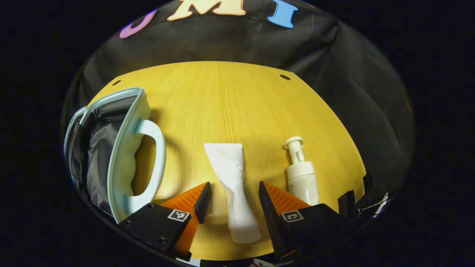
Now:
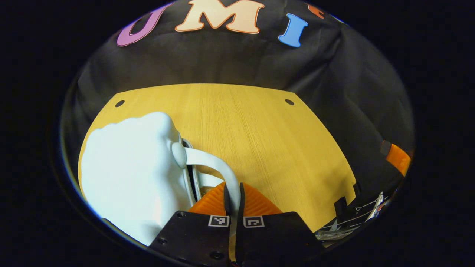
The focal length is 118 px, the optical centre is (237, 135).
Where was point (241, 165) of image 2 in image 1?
[201, 125]
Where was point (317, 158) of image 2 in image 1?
[316, 133]
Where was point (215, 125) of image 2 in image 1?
[190, 89]
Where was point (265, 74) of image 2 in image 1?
[258, 52]
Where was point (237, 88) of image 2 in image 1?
[227, 65]
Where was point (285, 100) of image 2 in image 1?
[280, 75]
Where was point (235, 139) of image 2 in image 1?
[205, 101]
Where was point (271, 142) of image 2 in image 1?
[250, 105]
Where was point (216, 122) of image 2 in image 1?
[191, 87]
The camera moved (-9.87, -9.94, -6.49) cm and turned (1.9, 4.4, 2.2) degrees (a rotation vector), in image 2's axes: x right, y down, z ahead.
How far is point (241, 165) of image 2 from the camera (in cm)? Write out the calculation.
Match in image 1: (201, 125)
Lens distortion: too large to triangulate
Depth by eye ≈ 28.7 cm
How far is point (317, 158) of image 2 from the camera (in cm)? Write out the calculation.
Match in image 1: (316, 133)
Lens distortion: too large to triangulate
Depth by eye ≈ 34.6 cm
